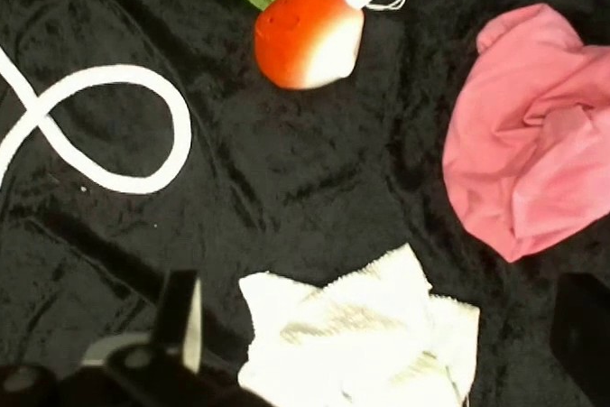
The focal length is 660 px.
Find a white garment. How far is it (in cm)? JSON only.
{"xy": [361, 356], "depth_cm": 49.7}
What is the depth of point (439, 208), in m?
0.53
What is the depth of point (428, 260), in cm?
54.1
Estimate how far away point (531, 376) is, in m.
0.54
